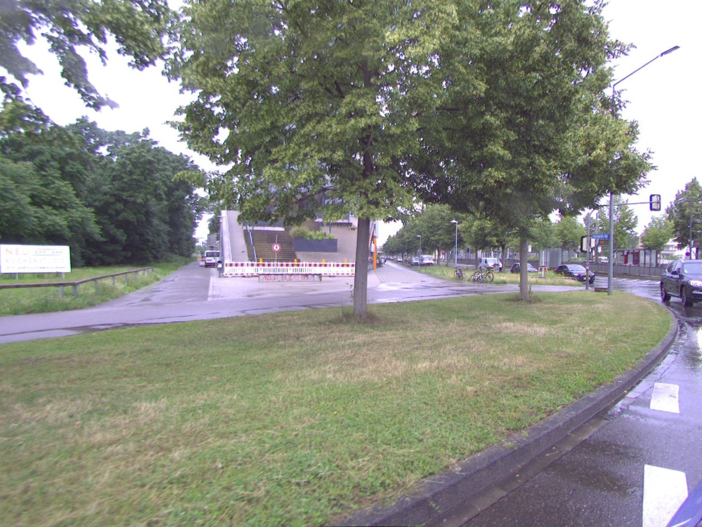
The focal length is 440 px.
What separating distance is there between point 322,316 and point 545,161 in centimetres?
653

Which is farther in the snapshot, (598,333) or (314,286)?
(314,286)

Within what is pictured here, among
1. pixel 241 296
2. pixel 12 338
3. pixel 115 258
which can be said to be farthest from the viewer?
pixel 115 258

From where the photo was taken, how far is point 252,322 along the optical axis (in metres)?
10.6

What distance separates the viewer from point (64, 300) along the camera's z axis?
1238 centimetres

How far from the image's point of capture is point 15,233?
34.7 m

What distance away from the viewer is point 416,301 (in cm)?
1588

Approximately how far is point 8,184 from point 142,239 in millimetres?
27584

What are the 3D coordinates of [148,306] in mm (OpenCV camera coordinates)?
(-6018, 1228, 13319)

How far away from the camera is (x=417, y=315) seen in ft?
40.2

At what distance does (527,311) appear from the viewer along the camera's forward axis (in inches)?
524

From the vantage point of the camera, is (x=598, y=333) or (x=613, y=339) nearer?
(x=613, y=339)

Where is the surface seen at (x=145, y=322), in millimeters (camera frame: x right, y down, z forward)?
(-4786, 1329, 10451)

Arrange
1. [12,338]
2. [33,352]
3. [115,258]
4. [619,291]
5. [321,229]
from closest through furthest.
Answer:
1. [33,352]
2. [12,338]
3. [619,291]
4. [321,229]
5. [115,258]

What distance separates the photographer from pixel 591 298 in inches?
675

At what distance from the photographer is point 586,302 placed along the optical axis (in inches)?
618

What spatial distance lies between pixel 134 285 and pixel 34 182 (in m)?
21.5

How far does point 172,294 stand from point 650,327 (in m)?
16.3

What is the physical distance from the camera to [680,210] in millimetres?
61812

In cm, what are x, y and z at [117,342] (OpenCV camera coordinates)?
(-422, 137, 812)

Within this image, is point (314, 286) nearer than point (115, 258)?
Yes

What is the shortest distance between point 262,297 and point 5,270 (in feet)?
53.9

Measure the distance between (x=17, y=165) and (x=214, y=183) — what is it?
32.8 m
